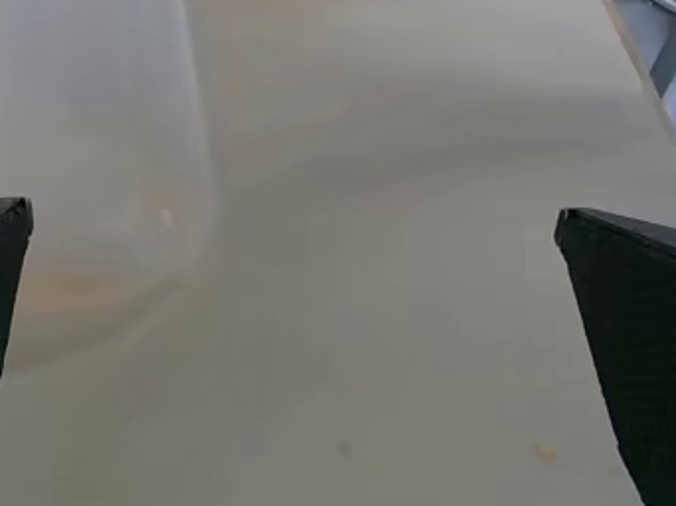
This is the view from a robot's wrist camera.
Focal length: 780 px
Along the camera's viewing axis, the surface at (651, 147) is 36.5 centimeters out.
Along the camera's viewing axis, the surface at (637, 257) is 9.2 centimeters out.
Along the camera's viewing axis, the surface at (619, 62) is 43.7 centimeters out.
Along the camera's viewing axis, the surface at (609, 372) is 9.9 centimeters out.
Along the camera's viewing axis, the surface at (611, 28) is 47.6 centimeters out.
